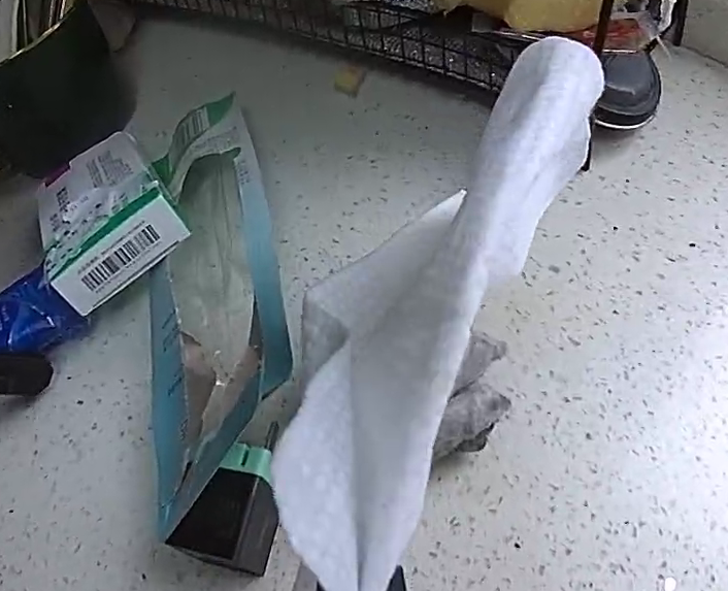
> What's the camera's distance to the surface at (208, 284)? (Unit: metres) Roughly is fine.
0.25m.
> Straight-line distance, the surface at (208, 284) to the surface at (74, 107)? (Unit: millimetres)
approx 177mm
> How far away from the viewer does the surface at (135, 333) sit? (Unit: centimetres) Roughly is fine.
Estimated at 28cm.
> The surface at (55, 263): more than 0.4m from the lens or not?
No.
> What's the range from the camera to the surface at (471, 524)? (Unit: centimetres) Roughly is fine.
It's 20cm away.
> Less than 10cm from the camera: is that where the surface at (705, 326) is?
No.
